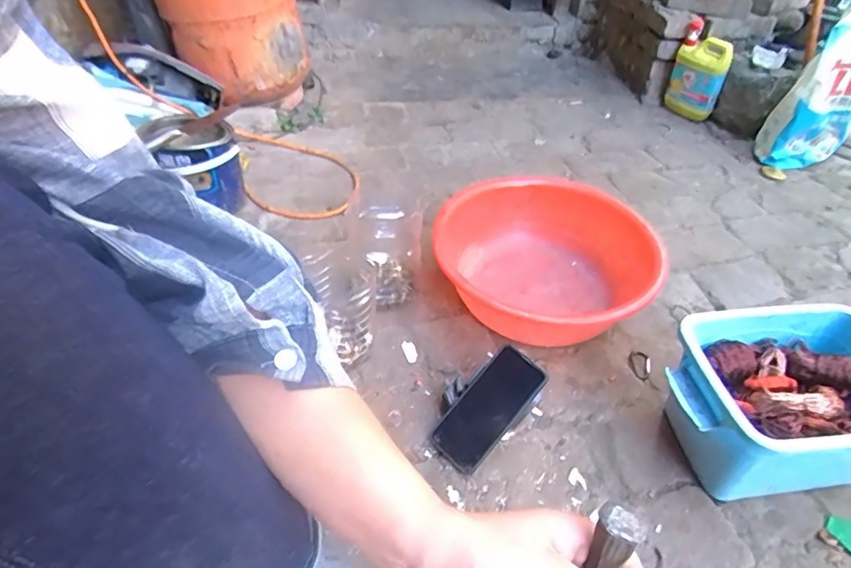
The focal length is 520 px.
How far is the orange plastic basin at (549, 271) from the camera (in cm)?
87.4
